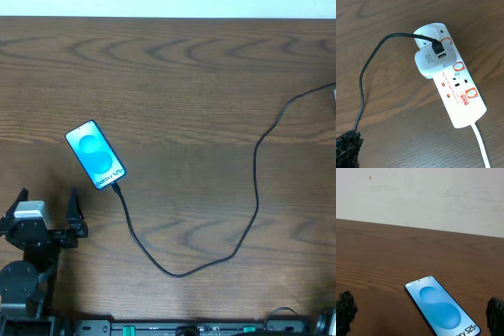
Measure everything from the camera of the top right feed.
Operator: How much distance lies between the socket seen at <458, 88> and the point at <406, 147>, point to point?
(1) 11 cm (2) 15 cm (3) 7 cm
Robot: 2
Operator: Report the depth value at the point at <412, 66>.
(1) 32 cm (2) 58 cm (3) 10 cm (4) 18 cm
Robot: 1
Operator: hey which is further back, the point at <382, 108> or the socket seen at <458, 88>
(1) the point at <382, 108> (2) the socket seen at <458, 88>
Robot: 1
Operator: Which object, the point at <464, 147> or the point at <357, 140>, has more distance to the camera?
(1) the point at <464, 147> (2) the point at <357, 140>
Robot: 1
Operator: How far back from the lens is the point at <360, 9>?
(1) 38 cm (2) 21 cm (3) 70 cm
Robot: 1
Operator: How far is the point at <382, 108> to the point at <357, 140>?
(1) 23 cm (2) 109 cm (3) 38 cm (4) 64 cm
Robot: 1
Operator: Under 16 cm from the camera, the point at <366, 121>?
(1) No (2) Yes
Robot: 1
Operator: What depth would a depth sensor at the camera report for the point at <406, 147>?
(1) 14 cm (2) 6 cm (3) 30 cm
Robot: 3
